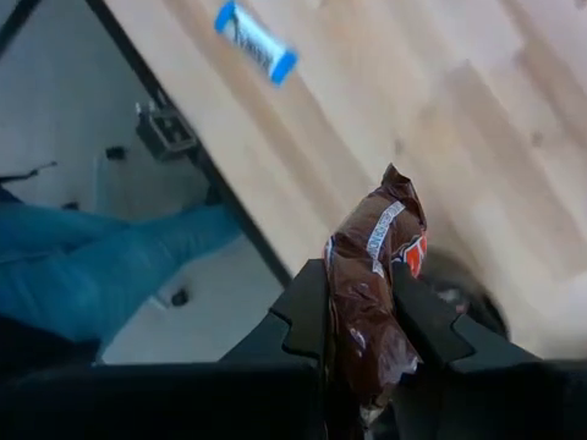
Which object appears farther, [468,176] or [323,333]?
[468,176]

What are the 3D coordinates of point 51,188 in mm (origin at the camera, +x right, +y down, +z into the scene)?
(-1033, -134, 1790)

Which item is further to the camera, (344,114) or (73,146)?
(73,146)

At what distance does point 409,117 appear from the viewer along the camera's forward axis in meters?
0.370

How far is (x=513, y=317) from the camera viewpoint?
1.244 feet

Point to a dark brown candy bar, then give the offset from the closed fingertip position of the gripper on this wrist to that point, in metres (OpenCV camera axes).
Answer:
(372,262), offset (-0.001, -0.008, -0.016)

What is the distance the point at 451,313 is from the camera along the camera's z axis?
7.2 cm

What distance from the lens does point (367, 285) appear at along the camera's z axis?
0.274 feet

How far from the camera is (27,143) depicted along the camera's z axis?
1.782 m

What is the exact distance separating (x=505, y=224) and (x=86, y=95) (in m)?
1.642

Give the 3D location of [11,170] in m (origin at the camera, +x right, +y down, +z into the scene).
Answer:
(-1.252, -0.221, 1.869)

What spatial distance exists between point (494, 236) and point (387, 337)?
34.3cm

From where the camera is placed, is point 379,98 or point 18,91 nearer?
point 379,98

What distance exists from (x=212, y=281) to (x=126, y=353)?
0.715m

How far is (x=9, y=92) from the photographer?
175.2 centimetres

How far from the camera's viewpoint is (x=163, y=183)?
5.069 feet

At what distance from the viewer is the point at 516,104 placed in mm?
331

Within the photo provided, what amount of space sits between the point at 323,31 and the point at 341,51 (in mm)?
27
